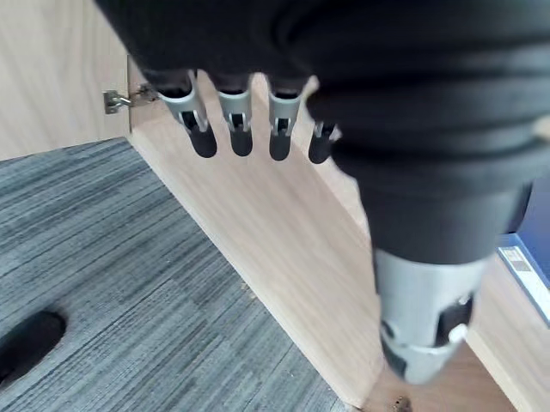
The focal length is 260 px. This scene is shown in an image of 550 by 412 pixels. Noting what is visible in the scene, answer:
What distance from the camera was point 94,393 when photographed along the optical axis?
1.439 feet

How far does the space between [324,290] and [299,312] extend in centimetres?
8.5

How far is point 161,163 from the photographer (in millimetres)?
557

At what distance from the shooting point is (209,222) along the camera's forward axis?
566 millimetres

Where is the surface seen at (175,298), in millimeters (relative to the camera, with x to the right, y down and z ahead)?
(-218, 178, 538)

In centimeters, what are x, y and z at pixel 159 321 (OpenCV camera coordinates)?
(-24.0, 21.6, 51.3)

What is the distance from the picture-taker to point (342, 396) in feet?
1.994

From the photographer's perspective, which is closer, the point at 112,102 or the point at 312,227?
the point at 112,102

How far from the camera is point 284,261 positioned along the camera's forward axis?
23.91 inches

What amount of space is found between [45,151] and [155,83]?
520 millimetres

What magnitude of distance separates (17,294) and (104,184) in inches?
9.34

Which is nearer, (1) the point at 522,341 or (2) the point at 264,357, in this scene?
(1) the point at 522,341

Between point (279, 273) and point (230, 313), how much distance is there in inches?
5.53

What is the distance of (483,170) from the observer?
0.043 m

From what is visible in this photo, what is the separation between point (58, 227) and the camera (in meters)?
0.481

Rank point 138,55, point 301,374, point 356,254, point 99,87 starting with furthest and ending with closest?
point 356,254
point 301,374
point 99,87
point 138,55

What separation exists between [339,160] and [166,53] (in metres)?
0.054

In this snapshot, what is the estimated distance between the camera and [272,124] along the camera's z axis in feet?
0.476

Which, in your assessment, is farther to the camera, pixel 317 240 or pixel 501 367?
pixel 317 240

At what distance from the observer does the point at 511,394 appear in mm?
262

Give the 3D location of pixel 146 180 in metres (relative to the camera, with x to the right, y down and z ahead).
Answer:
(-0.299, -0.071, 0.578)

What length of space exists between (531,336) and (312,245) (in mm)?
417

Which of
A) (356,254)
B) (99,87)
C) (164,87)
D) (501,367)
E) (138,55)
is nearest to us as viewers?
(138,55)
